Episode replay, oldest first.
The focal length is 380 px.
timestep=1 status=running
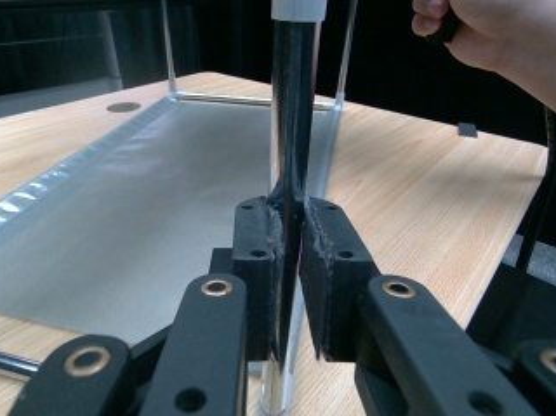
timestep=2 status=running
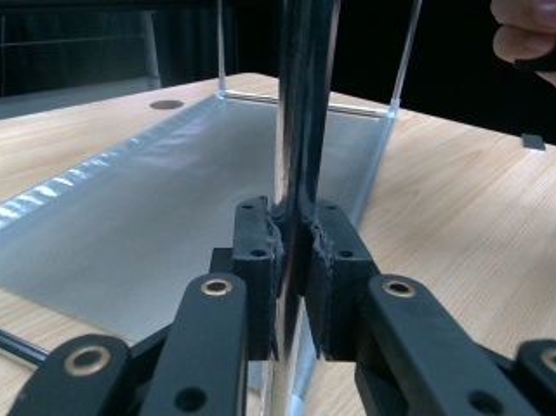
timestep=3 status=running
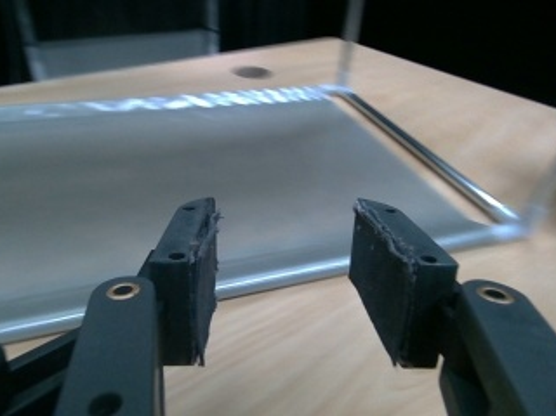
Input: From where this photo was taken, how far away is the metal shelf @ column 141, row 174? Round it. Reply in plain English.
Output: In this image, the depth of the metal shelf @ column 141, row 174 is roughly 28 centimetres.
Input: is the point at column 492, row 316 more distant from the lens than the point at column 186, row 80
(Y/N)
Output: N
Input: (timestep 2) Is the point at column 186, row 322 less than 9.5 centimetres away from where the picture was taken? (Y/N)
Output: Y
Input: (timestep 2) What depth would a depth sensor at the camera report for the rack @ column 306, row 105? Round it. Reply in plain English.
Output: The estimated depth of the rack @ column 306, row 105 from the camera is 8 centimetres.
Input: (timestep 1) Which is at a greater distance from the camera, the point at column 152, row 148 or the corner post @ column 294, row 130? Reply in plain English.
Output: Depth comparison of the point at column 152, row 148 and the corner post @ column 294, row 130: the farther is the point at column 152, row 148.
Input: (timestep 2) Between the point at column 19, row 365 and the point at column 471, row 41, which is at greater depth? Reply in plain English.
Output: Between the point at column 19, row 365 and the point at column 471, row 41, the greater distance from the camera belongs to the point at column 471, row 41.
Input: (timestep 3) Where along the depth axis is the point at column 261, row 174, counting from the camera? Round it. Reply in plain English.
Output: Relative to the camera, the point at column 261, row 174 sits at a depth of 30 centimetres.
